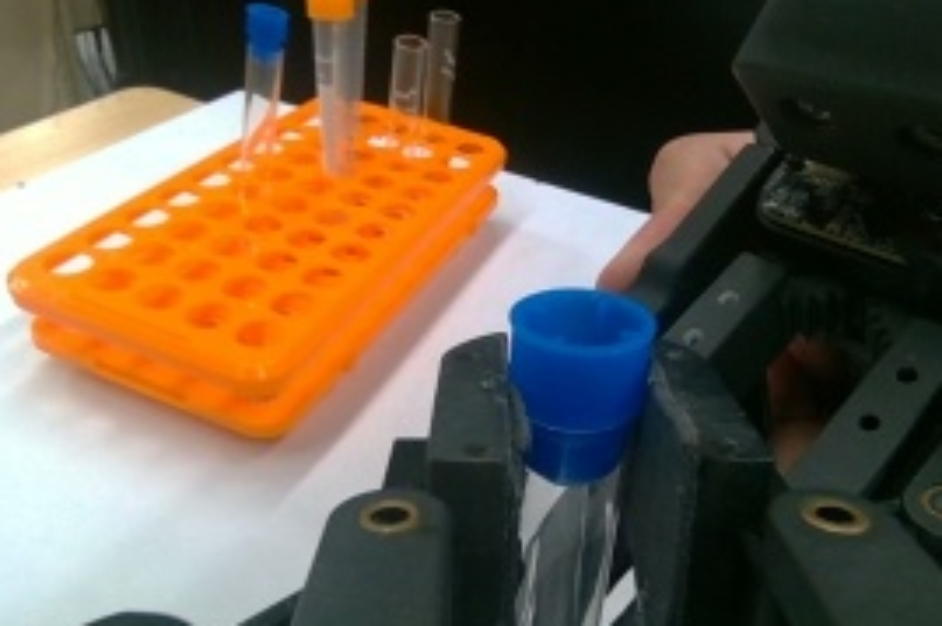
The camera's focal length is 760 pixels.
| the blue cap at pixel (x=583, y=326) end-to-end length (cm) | 2.5 |
